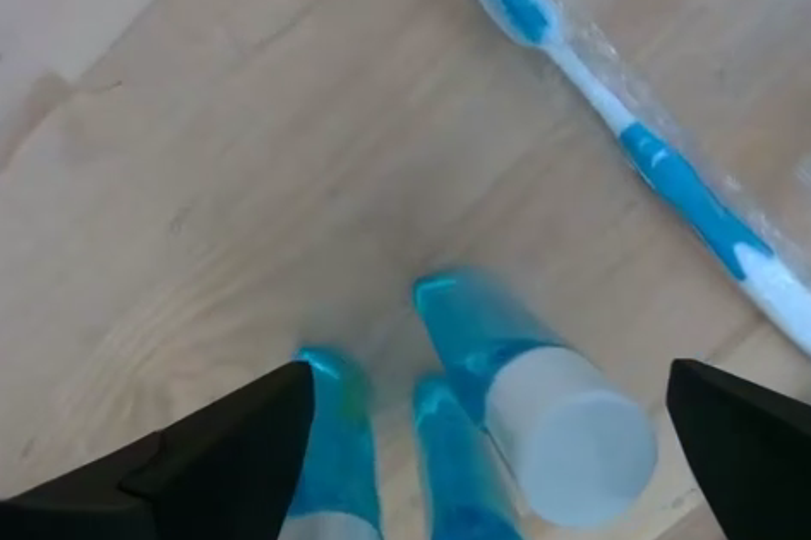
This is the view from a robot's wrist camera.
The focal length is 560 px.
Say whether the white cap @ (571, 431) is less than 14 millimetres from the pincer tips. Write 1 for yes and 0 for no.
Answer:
0
